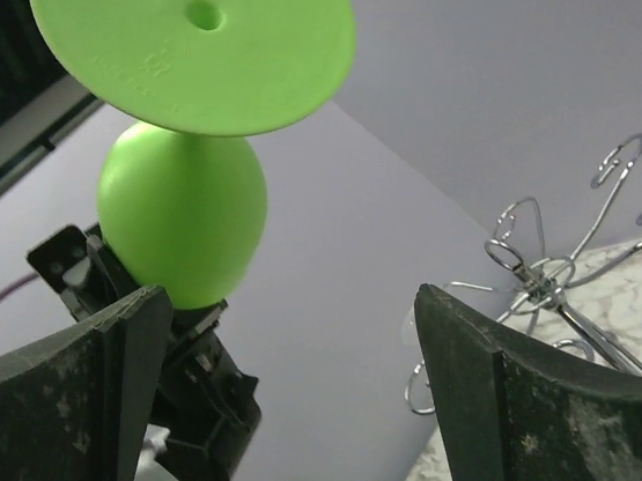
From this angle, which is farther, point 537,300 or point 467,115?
point 467,115

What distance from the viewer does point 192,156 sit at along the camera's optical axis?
17.5 cm

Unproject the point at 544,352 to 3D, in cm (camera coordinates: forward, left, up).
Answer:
(8.8, -4.3, -2.2)

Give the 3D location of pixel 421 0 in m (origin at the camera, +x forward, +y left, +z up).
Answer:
(0.688, -0.153, 0.366)

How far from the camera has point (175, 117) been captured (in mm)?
97

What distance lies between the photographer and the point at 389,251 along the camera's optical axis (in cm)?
99.2

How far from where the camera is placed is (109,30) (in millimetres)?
98

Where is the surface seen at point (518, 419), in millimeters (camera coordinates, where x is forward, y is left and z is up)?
(77, -33, -30)

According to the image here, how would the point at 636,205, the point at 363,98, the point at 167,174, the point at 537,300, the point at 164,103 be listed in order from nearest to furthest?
the point at 164,103
the point at 167,174
the point at 537,300
the point at 636,205
the point at 363,98

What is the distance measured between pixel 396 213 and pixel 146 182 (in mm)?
872

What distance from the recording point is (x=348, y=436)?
34.80 inches

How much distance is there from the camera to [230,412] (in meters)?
0.348

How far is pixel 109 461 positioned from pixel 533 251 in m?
1.055

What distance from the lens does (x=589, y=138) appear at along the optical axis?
71.0 cm

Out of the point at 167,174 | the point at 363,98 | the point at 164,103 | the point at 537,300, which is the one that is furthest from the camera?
the point at 363,98

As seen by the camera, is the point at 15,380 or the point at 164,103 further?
the point at 164,103

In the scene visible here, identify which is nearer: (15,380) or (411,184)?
(15,380)

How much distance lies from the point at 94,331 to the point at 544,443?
3.58 inches

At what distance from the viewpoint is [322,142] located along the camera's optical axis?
1.003 meters

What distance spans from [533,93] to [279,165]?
0.498 meters

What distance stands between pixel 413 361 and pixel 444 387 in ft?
2.870

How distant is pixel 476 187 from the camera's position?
974mm

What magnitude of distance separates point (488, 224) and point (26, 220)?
0.957m
